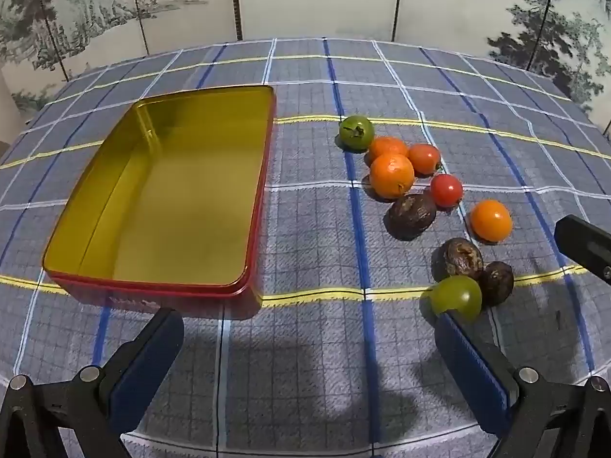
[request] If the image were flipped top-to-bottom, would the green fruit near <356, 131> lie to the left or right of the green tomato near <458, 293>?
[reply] Left
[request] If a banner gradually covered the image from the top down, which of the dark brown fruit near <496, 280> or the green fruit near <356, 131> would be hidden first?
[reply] The green fruit
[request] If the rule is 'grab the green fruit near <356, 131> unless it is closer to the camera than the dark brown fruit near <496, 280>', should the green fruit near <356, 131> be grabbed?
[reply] Yes
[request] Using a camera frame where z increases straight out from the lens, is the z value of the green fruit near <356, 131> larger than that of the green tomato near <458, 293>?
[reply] Yes
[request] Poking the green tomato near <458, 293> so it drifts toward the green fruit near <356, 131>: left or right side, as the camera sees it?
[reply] Right
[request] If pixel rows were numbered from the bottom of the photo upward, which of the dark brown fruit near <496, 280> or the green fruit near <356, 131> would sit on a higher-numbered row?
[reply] The green fruit
